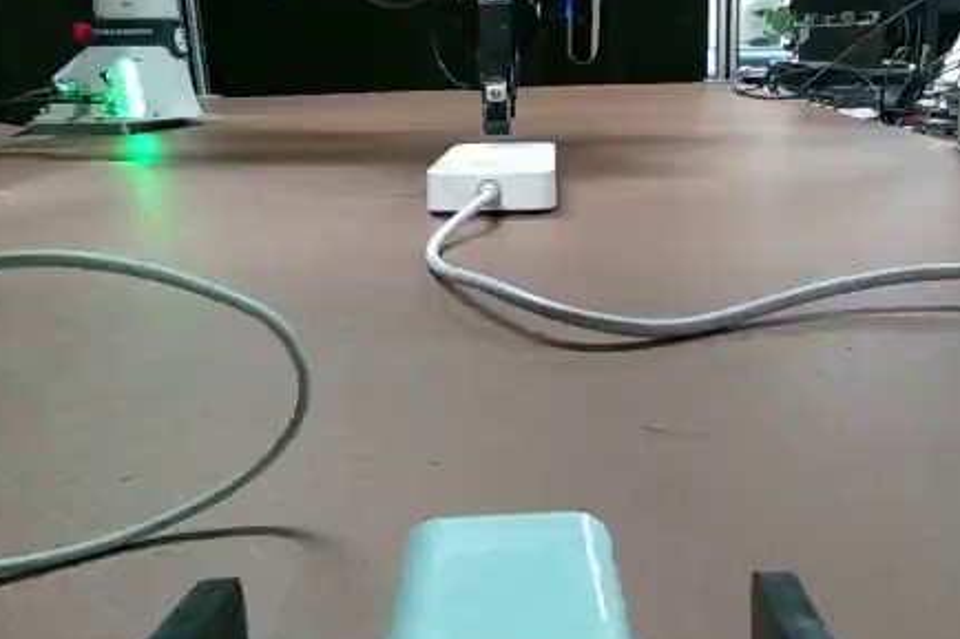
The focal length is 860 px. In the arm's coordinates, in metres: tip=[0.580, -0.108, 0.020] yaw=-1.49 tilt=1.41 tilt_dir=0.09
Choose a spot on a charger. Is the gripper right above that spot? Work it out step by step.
Charger: at (509, 633)
Where the gripper would land: (506, 579)
Gap right in the picture ≈ 0.002 m
Gap up in the picture ≈ -0.018 m
Picture right, in the arm's axes = (cos(yaw), sin(yaw)) = (cos(-1.49), sin(-1.49)) = (0.081, -0.997)
Picture up, in the arm's axes = (-sin(yaw), cos(yaw)) = (0.997, 0.081)
Move = gap right × picture right + gap up × picture up = 0.002 × (0.081, -0.997) + (-0.018) × (0.997, 0.081) = (-0.018, -0.003) m
Target = tip + move = (0.580, -0.108) + (-0.018, -0.003) = (0.562, -0.111) m
Length of the move = √((-0.018)² + (-0.003)²) = 0.018 m
Lined up (within 0.02 m)? 0.018 < 0.02, so yes
